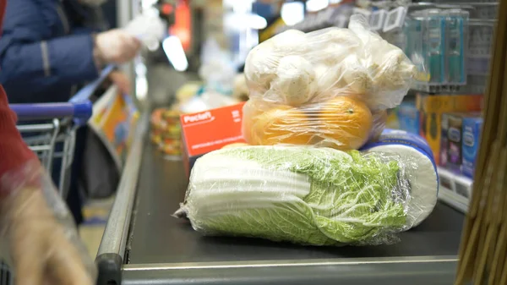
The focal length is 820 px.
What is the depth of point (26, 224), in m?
0.816
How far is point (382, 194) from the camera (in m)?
0.980
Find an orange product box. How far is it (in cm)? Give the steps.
Position in the image: (209, 132)
Endpoints: (183, 150), (243, 104)
Apparent size = √((243 − 183)² + (150 − 104)²) = 76 px
Physical size ≈ 11.4 cm
Distance = focal length × physical size / apparent size = 820 × 11.4 / 76 = 123.0 cm
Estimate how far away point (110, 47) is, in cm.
158.8
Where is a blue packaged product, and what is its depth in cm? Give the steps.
Position in the image: (412, 169)
Endpoints: (393, 129), (432, 211)
Apparent size = √((432 − 393)² + (211 − 129)²) = 91 px
Physical size ≈ 11.5 cm
Distance = focal length × physical size / apparent size = 820 × 11.5 / 91 = 103.6 cm
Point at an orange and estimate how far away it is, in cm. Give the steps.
Position in the image: (281, 127)
Endpoints: (250, 127), (313, 128)
Apparent size = √((313 − 250)² + (128 − 127)²) = 63 px
Physical size ≈ 8.2 cm
Distance = focal length × physical size / apparent size = 820 × 8.2 / 63 = 106.7 cm
